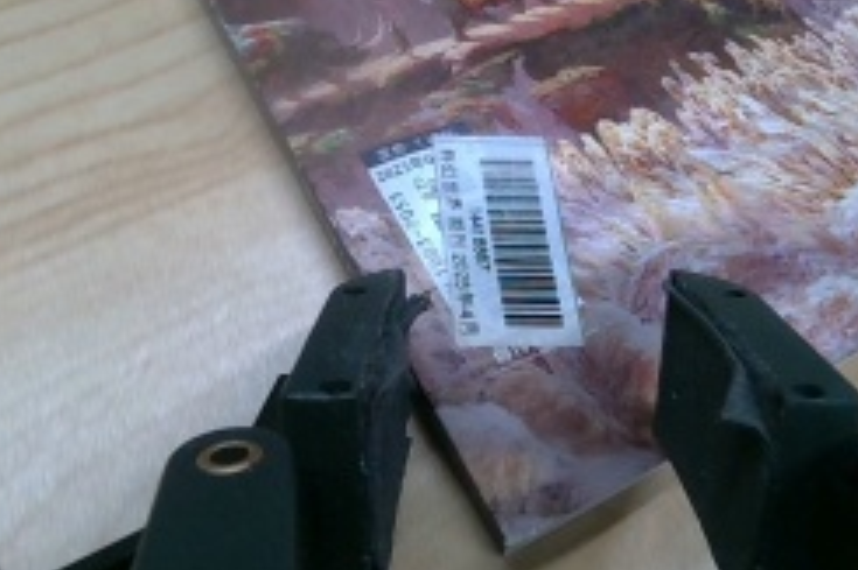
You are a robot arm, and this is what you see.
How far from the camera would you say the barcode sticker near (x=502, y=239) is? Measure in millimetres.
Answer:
104 mm
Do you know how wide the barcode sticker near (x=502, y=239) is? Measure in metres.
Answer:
0.016 m
